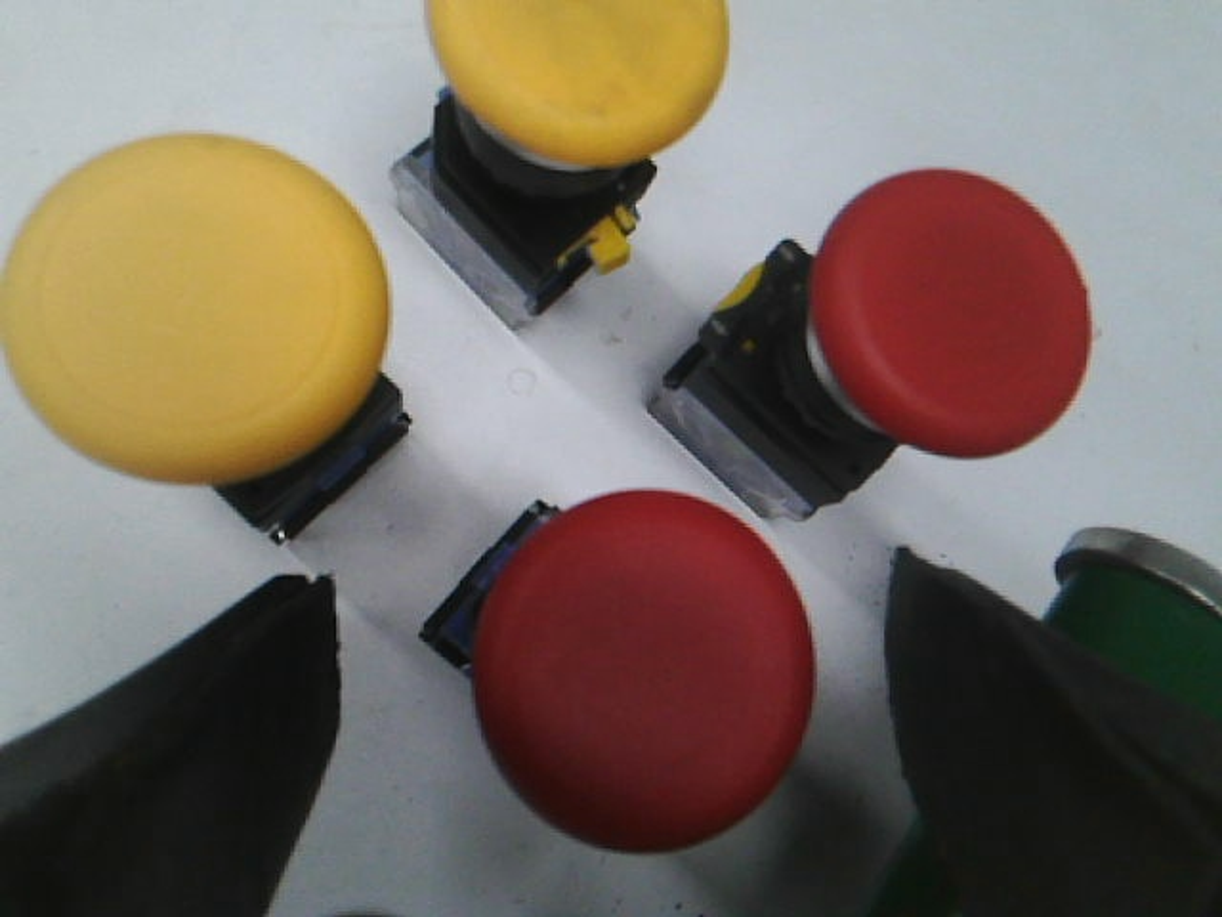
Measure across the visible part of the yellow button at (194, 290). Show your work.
Physical size ≈ 3.7 cm
Edges: (184, 480), (203, 136)
Size in pixels = √((203 - 184)² + (480 - 136)²) = 345 px
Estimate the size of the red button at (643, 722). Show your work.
Physical size ≈ 3.7 cm
Edges: (643, 491), (643, 851)
Size in pixels = 851 - 491 = 360 px
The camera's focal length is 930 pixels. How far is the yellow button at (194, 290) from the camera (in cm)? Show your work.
Distance from the camera = focal length · physical size / size in pixels = 930 · 3.7 / 345 = 10.0 cm
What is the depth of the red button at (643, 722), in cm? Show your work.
Distance from the camera = focal length · physical size / size in pixels = 930 · 3.7 / 360 = 9.6 cm
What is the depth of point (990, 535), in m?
0.199
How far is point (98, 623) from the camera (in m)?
0.156
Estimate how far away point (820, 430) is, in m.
0.142
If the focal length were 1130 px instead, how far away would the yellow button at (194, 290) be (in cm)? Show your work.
Distance from the camera = focal length · physical size / size in pixels = 1130 · 3.7 / 345 = 12.1 cm
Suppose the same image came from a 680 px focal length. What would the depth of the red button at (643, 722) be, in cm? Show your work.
Distance from the camera = focal length · physical size / size in pixels = 680 · 3.7 / 360 = 7.0 cm
